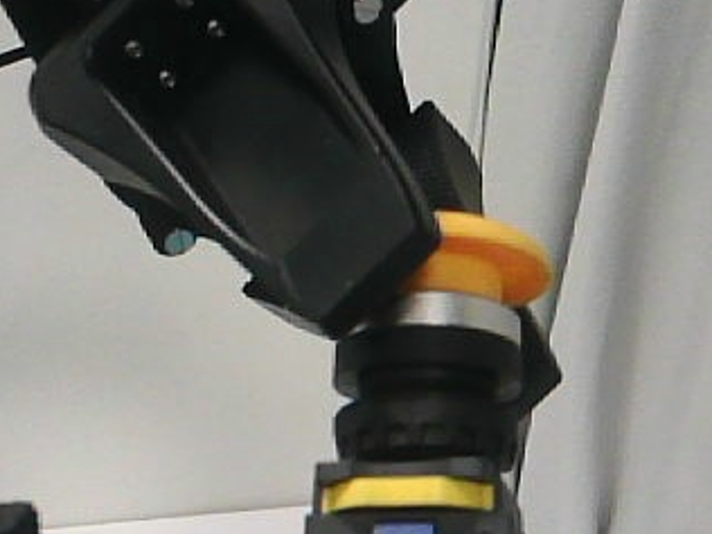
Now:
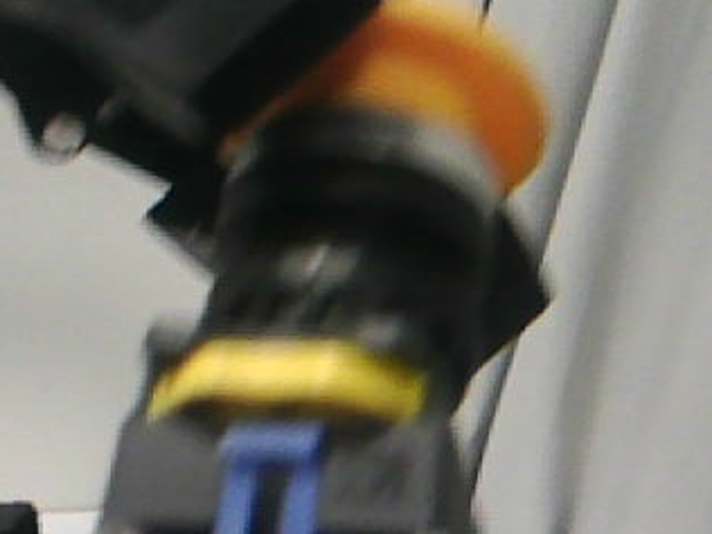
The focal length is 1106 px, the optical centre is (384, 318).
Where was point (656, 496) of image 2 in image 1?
[691, 480]
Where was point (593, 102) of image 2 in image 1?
[607, 104]
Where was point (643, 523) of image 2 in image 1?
[680, 507]
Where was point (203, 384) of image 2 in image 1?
moved
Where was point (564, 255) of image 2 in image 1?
[586, 255]
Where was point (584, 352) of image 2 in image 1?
[614, 345]
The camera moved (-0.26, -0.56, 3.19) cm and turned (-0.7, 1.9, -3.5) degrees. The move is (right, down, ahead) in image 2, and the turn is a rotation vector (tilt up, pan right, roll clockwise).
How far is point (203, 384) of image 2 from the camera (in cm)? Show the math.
Match in image 1: it moved, so can't triangulate
Depth ≈ 10.9 cm
